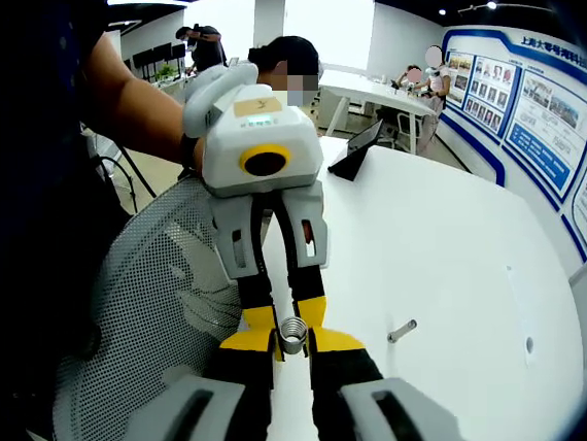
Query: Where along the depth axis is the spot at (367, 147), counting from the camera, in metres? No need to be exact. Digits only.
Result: 0.44
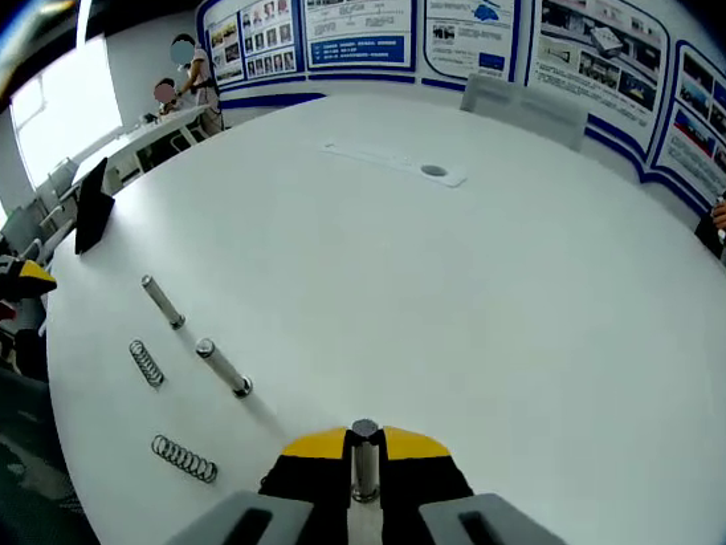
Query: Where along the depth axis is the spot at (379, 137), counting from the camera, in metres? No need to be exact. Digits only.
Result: 0.53
